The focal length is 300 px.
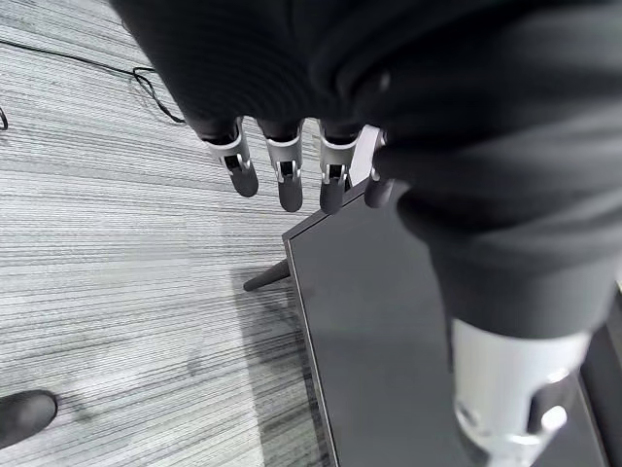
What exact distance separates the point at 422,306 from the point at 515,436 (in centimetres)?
28.1

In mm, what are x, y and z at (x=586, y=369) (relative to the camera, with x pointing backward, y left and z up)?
(-254, -228, -99)

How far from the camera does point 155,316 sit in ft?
1.863

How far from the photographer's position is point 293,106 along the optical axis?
8.4 cm

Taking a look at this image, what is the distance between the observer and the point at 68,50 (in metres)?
0.602

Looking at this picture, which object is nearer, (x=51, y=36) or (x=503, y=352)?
(x=503, y=352)

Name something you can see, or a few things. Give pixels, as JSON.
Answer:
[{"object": "dark cabinet", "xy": [389, 330]}]

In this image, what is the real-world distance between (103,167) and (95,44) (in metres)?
0.287

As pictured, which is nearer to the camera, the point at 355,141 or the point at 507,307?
the point at 507,307

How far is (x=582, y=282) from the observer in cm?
6.0

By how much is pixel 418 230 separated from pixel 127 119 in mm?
754

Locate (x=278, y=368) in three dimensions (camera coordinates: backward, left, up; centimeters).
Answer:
(-68.5, 8.7, -26.3)

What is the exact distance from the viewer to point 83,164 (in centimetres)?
56.8

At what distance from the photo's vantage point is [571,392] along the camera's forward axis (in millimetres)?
261

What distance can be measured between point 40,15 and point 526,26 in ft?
2.977

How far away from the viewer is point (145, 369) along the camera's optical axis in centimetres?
53.8

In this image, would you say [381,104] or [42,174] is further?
[42,174]

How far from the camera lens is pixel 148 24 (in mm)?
64
